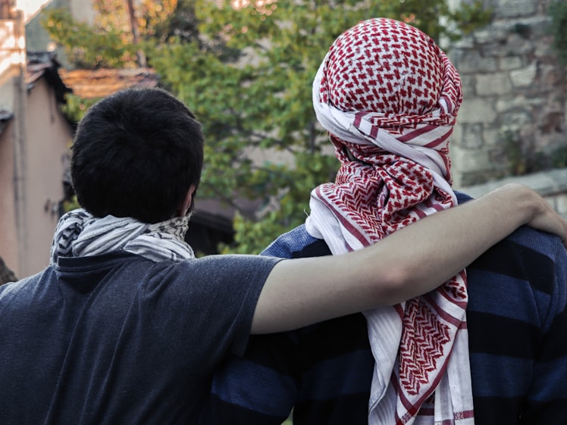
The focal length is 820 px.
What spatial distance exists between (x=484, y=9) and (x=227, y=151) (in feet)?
9.10

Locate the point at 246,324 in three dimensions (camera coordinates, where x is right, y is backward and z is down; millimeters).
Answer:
(-61, -1373, 187)

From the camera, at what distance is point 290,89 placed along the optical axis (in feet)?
23.2

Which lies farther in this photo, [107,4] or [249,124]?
[107,4]

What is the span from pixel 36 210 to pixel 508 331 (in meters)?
8.58

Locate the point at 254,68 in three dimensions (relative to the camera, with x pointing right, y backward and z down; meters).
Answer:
(-0.27, -7.76, -1.36)

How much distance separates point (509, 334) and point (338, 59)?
0.57 metres

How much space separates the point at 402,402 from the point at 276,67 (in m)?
6.38

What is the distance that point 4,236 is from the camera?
8407mm

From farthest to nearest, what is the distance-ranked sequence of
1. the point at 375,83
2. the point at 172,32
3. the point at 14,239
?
1. the point at 172,32
2. the point at 14,239
3. the point at 375,83

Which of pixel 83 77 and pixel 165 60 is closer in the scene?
pixel 165 60

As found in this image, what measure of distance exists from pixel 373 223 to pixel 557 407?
47 cm

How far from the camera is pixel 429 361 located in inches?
55.4

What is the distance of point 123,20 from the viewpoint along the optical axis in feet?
67.0

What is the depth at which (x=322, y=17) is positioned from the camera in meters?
7.19

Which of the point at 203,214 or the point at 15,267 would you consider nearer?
the point at 15,267

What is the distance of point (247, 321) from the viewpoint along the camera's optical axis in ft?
4.50

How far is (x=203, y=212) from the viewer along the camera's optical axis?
527 inches

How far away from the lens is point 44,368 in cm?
143

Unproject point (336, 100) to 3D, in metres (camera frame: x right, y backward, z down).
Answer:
(0.09, -1.46, -0.20)

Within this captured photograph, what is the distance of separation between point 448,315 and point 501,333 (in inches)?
4.3

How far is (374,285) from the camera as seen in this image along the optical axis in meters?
1.35

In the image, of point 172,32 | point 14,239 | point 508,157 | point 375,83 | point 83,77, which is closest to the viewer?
point 375,83
